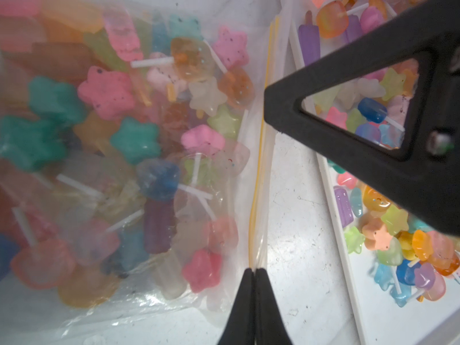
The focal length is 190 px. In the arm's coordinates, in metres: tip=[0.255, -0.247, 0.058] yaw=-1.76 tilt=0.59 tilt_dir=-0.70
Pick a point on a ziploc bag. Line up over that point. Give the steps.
Ziploc bag: at (224, 301)
Going straight down, the gripper lands at: (241, 252)
Gap right in the image ≈ -0.010 m
Gap up in the image ≈ -0.031 m
Image right, in the arm's axes = (cos(yaw), sin(yaw)) = (cos(-1.76), sin(-1.76)) = (-0.188, -0.982)
Image up, in the arm's axes = (-sin(yaw), cos(yaw)) = (0.982, -0.188)
Move = gap right × image right + gap up × image up = -0.010 × (-0.188, -0.982) + (-0.031) × (0.982, -0.188) = (-0.029, 0.016) m
Target = tip + move = (0.255, -0.247) + (-0.029, 0.016) = (0.226, -0.231) m
Distance to move = √((-0.029)² + 0.016²) = 0.033 m
Lined up before the move (within 0.02 m)? 0.033 ≥ 0.02, so no
